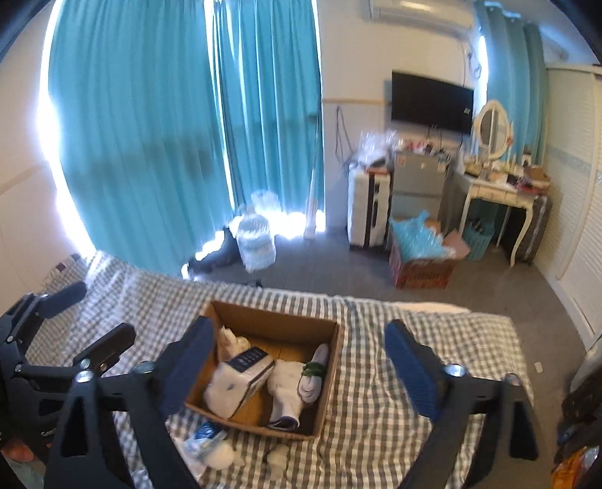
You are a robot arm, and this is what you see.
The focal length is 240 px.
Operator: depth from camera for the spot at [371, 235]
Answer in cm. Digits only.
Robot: 173.2
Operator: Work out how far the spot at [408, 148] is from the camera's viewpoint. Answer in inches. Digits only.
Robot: 57.8
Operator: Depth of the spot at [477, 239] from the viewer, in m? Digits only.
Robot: 1.469
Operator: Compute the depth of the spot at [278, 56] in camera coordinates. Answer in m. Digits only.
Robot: 1.506
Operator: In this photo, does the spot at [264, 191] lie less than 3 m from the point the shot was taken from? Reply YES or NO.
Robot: YES
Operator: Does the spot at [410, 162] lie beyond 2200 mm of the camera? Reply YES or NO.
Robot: NO
